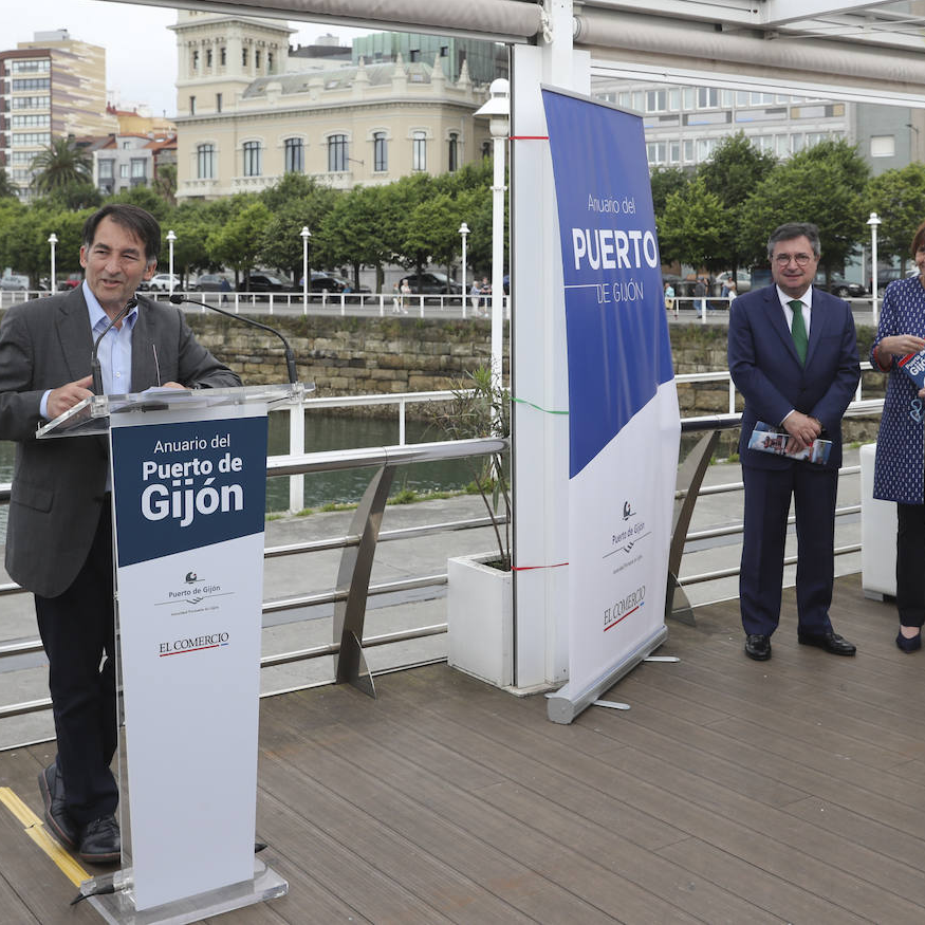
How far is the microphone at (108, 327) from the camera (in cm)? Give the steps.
Edge pixels: (134, 297), (95, 393)
True size parallel to the image plane: about 21.3 cm
Size in pixels = sqrt((134 - 95)^2 + (393 - 297)^2) = 104 px
Focal length: about 1310 px
Depth = focal length * true size / size in pixels = 1310 * 21.3 / 104 = 268.3 cm
